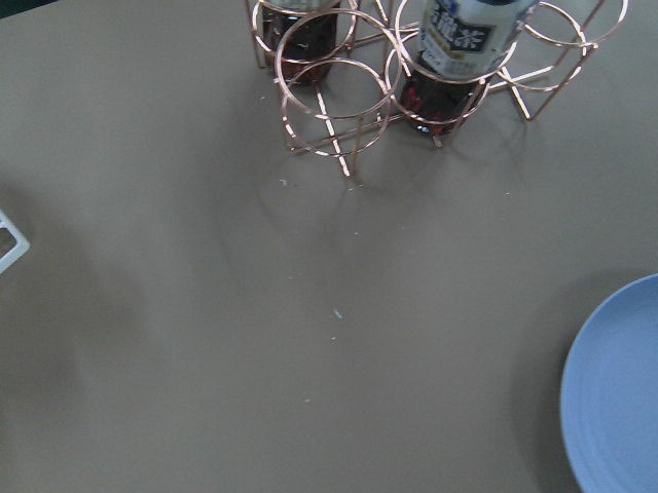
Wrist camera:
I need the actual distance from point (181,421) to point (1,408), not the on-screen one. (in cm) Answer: They're about 14.5 cm apart.
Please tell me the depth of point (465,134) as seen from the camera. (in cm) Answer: It's roughly 44.4 cm from the lens.
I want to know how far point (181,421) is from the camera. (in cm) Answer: About 38.0 cm.
